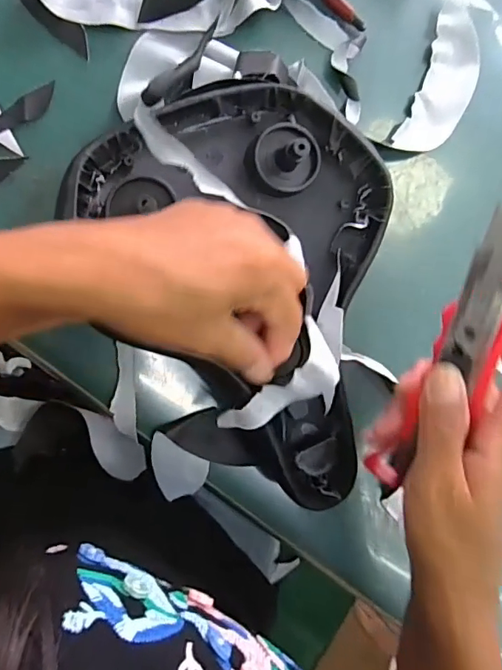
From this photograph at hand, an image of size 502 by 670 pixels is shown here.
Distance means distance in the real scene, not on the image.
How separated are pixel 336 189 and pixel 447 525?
17.9cm

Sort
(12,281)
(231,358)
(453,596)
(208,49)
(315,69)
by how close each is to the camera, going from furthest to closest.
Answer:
(315,69) → (208,49) → (453,596) → (231,358) → (12,281)

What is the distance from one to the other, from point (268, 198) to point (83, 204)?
0.354 feet

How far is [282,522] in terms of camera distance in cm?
41.7

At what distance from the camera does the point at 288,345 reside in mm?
252

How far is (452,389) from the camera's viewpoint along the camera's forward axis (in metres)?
0.248

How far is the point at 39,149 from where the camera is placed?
0.929 feet

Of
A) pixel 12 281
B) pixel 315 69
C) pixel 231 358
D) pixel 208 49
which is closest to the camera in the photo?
pixel 12 281

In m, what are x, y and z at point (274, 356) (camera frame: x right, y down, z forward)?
(0.011, 0.009, 0.255)

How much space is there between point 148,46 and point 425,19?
20.8cm

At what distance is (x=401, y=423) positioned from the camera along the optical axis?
0.957 ft

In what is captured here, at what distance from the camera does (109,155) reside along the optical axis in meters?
0.252

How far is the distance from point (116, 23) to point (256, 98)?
0.111m

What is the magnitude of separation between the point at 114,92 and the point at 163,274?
0.177 meters

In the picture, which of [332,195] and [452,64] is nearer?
[332,195]

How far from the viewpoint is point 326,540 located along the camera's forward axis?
411 mm

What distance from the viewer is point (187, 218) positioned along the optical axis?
0.668ft

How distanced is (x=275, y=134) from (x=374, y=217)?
7.4 centimetres

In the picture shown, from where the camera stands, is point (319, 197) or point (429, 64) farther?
point (429, 64)

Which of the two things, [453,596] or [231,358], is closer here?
[231,358]

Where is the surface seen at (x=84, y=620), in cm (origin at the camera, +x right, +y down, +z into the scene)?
(-5.8, 9.6, 17.6)

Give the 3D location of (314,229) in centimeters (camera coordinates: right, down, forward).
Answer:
(3.6, -6.4, 28.3)

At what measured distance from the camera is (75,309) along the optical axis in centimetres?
18.3
